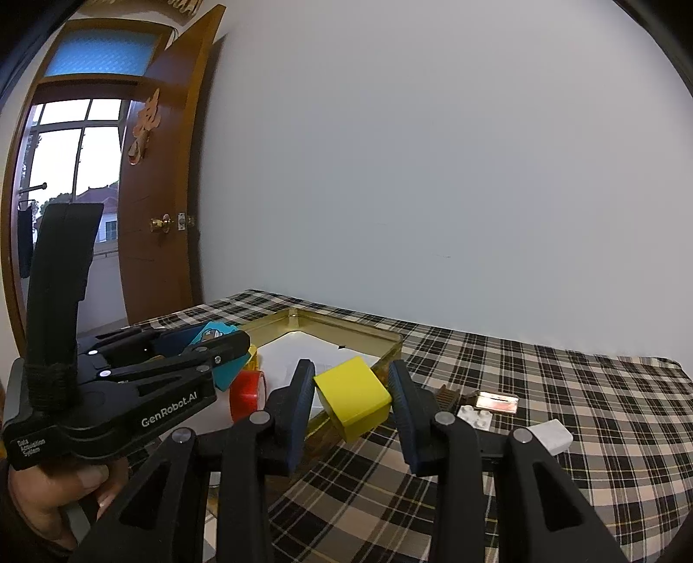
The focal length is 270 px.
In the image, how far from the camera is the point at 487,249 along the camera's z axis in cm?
41.2

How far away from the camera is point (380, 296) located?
0.535 meters

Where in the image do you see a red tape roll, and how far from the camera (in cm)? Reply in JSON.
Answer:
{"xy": [247, 392], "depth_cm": 20.2}

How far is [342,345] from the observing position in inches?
15.12

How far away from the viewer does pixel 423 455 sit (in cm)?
6.6

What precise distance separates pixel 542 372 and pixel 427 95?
0.518 metres

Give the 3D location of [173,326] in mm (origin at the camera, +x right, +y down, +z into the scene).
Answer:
(-343, 55, 433)

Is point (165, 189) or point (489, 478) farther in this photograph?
point (165, 189)

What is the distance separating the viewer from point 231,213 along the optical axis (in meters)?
0.705

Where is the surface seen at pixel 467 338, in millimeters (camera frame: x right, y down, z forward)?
(208, 71, 434)

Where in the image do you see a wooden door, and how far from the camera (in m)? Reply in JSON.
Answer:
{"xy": [160, 208], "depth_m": 0.678}

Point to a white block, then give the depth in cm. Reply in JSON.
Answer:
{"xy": [552, 435], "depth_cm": 16.5}

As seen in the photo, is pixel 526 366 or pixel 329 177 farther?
pixel 329 177

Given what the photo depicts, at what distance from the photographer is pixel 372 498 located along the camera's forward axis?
153 millimetres

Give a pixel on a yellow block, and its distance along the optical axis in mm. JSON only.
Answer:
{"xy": [353, 401], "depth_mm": 98}

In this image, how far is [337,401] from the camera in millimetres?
98

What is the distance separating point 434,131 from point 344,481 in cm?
52.5

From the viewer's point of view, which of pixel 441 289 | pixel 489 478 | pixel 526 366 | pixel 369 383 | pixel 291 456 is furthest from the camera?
pixel 441 289

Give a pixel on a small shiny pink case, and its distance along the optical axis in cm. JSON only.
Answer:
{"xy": [496, 402], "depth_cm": 18.7}

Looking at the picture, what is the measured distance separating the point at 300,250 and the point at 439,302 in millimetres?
331

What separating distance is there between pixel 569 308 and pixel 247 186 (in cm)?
80.6

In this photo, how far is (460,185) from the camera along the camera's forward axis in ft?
1.335
